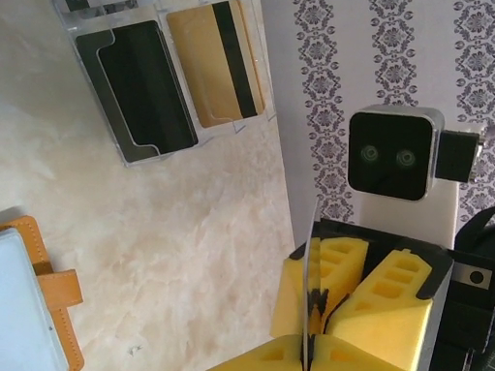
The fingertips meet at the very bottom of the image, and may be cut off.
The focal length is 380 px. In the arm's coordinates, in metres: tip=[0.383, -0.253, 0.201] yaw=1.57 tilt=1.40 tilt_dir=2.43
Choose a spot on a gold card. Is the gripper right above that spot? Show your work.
Gold card: at (214, 61)
Spot straight below the gripper: left of the picture
Offset right in the picture ~ 0.106 m
Offset up in the picture ~ 0.222 m
Picture right, in the arm's axes = (cos(yaw), sin(yaw)) = (cos(1.57), sin(1.57)) = (0.001, 1.000)
Picture up, in the arm's axes = (-sin(yaw), cos(yaw)) = (-1.000, 0.001)
Move = offset right * picture right + offset up * picture up = 0.106 * (0.001, 1.000) + 0.222 * (-1.000, 0.001) = (-0.222, 0.106) m
New position = tip + move = (0.383, -0.253) + (-0.222, 0.106) = (0.161, -0.147) m
Length of the move = sqrt((-0.222)**2 + 0.106**2) = 0.246 m
Lined up (within 0.02 m)? 0.246 >= 0.02, so no
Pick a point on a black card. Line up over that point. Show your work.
Black card: at (145, 88)
Spot straight below the gripper: left of the picture
Offset right in the picture ~ 0.082 m
Offset up in the picture ~ 0.184 m
Picture right, in the arm's axes = (cos(yaw), sin(yaw)) = (cos(1.57), sin(1.57)) = (0.001, 1.000)
Picture up, in the arm's axes = (-sin(yaw), cos(yaw)) = (-1.000, 0.001)
Move = offset right * picture right + offset up * picture up = 0.082 * (0.001, 1.000) + 0.184 * (-1.000, 0.001) = (-0.184, 0.082) m
New position = tip + move = (0.383, -0.253) + (-0.184, 0.082) = (0.199, -0.171) m
Length of the move = sqrt((-0.184)**2 + 0.082**2) = 0.201 m
Lined up before the move (within 0.02 m)? 0.201 >= 0.02, so no
